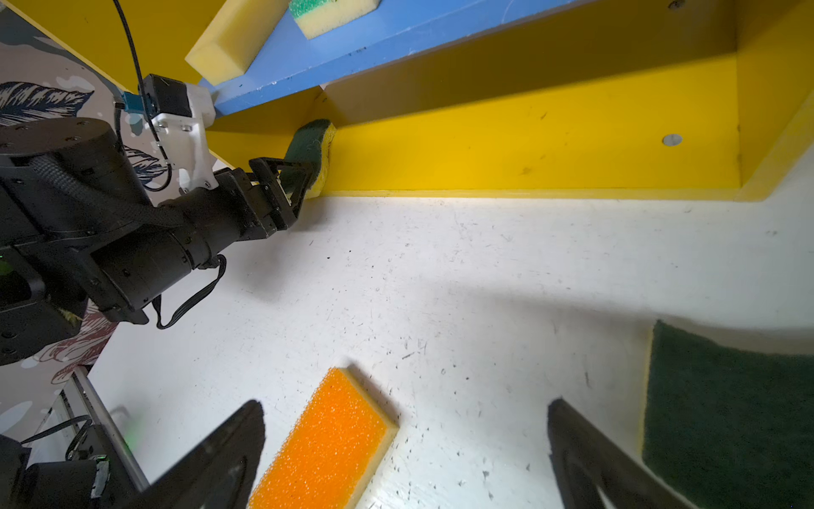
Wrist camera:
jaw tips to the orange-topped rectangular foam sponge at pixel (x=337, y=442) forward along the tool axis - 0.06 m.
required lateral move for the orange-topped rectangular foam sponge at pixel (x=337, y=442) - Left.
